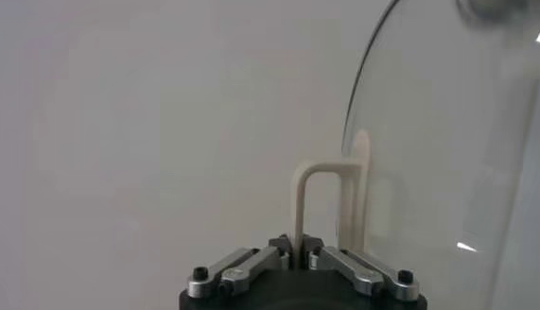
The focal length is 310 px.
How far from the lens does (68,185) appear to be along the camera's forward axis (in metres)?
0.634

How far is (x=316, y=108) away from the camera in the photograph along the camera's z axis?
1.740 feet

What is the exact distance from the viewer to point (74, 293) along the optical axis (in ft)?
2.209

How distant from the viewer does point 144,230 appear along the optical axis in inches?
24.56

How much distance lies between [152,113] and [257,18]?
0.254 m

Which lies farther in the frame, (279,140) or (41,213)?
(41,213)

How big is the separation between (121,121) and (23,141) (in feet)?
0.712

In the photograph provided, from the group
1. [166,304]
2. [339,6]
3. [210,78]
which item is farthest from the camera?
[166,304]

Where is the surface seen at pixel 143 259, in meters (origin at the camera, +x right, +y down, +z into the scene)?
(-0.258, 0.213, 0.635)

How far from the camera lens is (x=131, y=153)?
60.1 cm

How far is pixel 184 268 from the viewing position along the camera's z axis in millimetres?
624

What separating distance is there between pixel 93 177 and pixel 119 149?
0.083 m

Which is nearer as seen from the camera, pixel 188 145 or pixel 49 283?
pixel 188 145

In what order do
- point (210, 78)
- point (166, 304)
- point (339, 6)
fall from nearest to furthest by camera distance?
1. point (339, 6)
2. point (210, 78)
3. point (166, 304)

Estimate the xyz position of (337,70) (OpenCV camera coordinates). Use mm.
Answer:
(111, -140, 515)

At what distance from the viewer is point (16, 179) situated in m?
0.648

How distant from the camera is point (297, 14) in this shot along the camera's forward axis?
0.510 metres

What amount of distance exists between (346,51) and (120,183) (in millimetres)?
486

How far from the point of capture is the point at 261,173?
565 millimetres

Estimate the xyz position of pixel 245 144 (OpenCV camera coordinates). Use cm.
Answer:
(-4.4, -1.9, 56.1)

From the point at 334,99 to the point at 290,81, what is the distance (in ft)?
0.261

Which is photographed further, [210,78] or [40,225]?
[40,225]

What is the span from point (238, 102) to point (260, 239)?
257 millimetres
